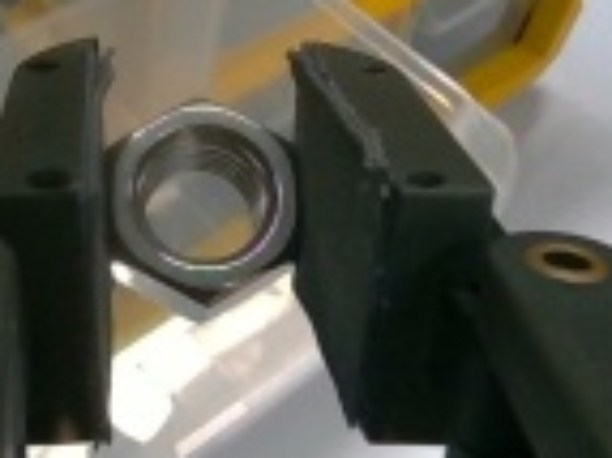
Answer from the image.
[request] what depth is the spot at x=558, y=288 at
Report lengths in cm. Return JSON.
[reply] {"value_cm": 8.0}
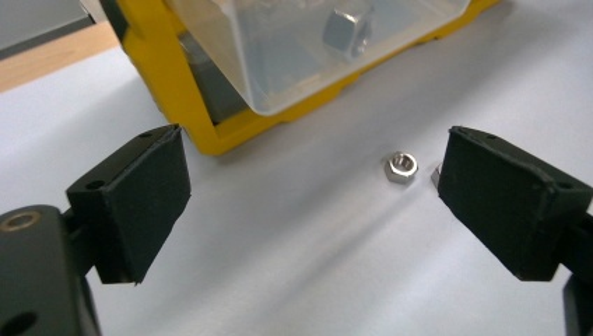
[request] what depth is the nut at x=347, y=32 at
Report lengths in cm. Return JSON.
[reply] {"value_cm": 11.3}
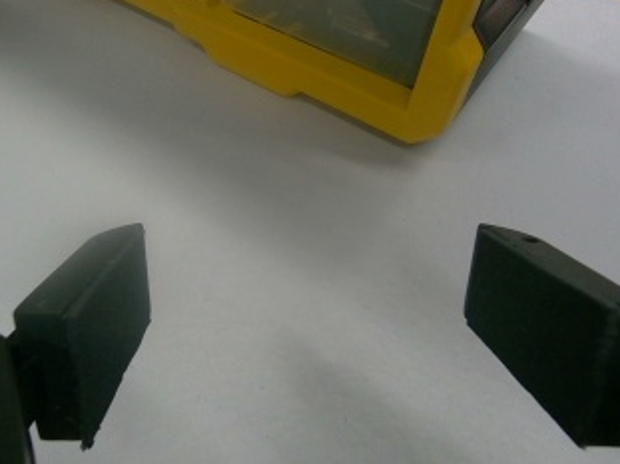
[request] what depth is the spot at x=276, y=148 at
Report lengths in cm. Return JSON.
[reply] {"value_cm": 20.3}
